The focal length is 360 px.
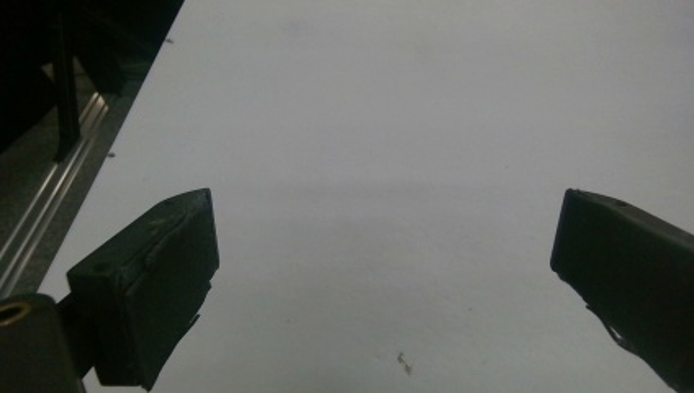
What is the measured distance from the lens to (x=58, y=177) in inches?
43.33

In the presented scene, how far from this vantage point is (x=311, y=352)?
0.467ft

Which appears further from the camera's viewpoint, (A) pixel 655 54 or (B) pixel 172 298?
(A) pixel 655 54

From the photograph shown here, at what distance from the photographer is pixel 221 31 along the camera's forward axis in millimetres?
297

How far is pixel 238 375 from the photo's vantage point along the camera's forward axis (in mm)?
136

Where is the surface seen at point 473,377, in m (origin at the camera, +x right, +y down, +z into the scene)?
(0.050, 0.071, 0.139)

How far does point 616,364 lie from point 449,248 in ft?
0.262

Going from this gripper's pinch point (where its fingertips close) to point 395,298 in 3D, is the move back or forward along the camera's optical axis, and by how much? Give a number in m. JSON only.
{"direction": "forward", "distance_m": 0.045}

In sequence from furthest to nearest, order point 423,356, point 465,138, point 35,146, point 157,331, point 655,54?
point 35,146, point 655,54, point 465,138, point 423,356, point 157,331

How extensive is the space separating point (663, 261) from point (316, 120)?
193mm

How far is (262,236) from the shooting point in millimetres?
175

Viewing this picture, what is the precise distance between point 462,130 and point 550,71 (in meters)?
0.113

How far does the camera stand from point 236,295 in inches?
6.14

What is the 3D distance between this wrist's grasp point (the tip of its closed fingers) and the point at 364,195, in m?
0.081

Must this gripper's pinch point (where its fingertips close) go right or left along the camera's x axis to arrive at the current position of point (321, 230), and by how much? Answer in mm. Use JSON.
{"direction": "left", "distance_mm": 22}

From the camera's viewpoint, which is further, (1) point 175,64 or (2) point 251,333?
(1) point 175,64

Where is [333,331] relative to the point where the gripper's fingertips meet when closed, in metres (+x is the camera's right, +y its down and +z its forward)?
(-0.015, 0.049, 0.034)

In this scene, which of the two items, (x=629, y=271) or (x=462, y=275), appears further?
(x=462, y=275)

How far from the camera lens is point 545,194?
0.200 m

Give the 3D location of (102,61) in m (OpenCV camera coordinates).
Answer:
(-0.848, -0.469, 1.219)

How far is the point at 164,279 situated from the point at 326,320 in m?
0.094

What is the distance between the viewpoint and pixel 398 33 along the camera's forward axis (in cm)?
30.7

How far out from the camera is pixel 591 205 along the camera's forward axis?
0.082 m

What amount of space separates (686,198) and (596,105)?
0.086 metres

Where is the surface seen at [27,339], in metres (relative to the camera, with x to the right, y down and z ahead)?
(-0.045, 0.020, 0.049)

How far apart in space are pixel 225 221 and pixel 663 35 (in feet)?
1.374

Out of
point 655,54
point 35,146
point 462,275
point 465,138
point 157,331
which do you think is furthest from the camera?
point 35,146
